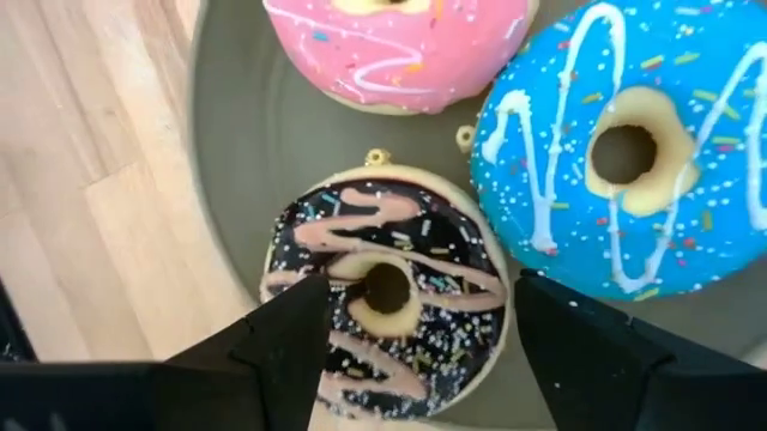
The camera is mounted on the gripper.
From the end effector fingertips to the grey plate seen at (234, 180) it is 3 inches.
